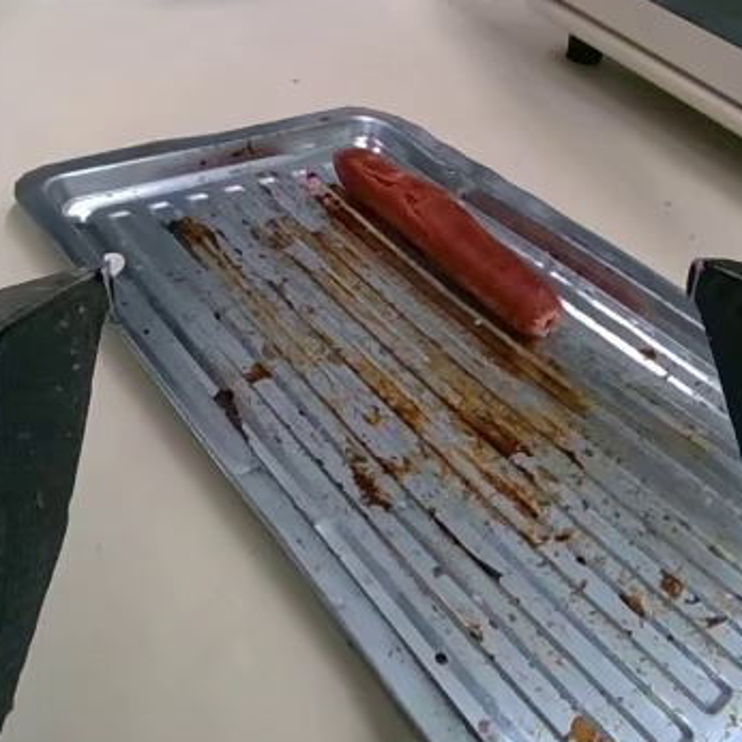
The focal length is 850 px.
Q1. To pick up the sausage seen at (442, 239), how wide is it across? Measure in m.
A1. I'd say 0.02 m.

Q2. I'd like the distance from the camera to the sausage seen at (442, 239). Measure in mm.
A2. That's 254 mm.

